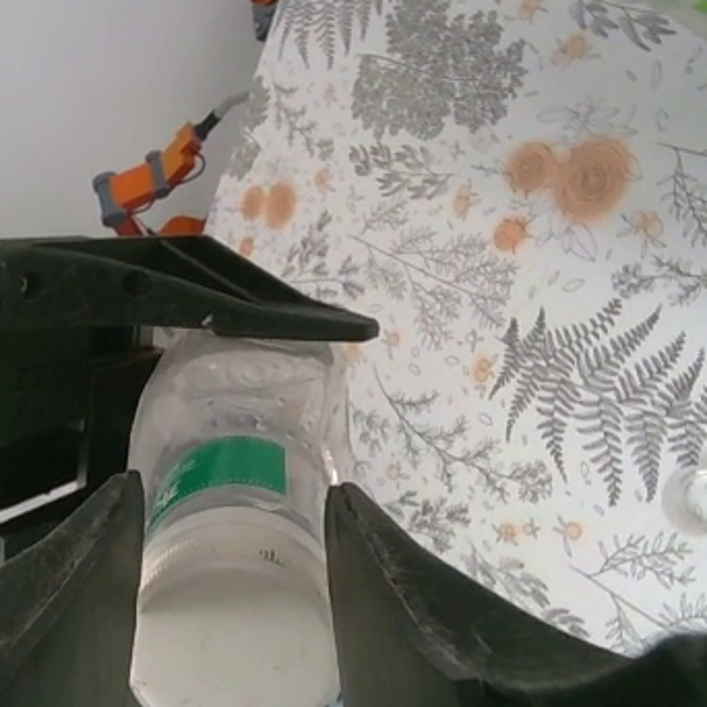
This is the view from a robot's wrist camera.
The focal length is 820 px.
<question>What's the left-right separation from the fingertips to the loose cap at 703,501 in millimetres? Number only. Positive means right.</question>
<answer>215</answer>
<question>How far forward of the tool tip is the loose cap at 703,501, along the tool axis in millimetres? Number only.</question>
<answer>121</answer>
